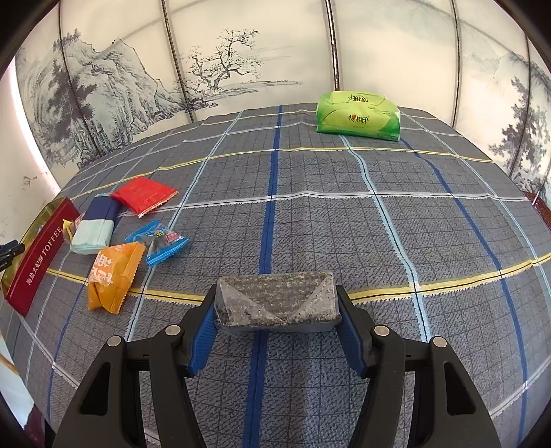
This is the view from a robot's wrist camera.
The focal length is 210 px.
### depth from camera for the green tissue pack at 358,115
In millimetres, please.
That's 264 mm.

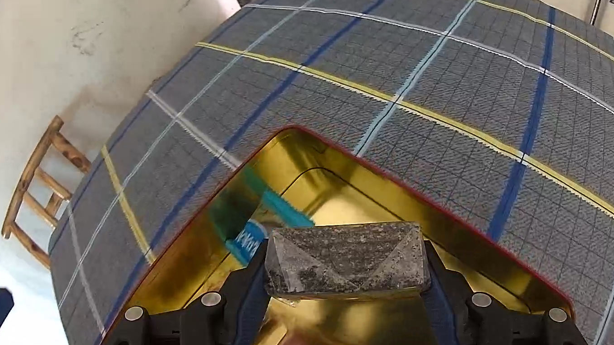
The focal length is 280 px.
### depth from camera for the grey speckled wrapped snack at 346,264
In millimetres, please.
That's 97 mm.

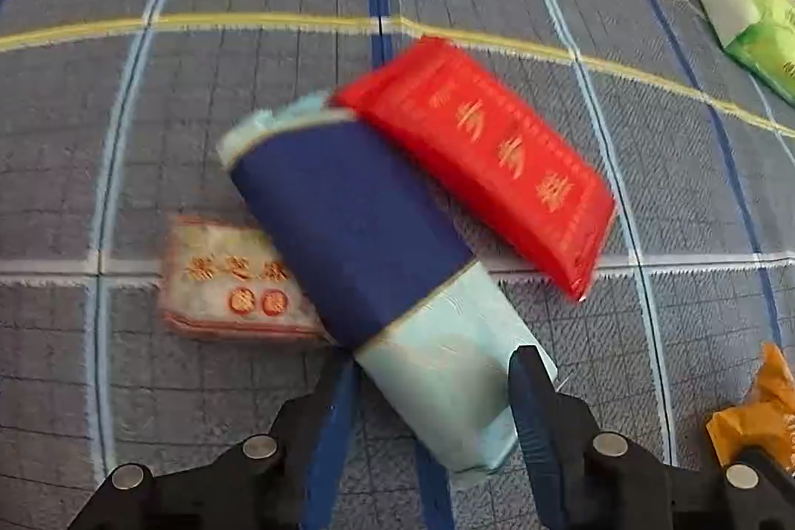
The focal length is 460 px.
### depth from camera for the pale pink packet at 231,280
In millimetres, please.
That's 110 mm.

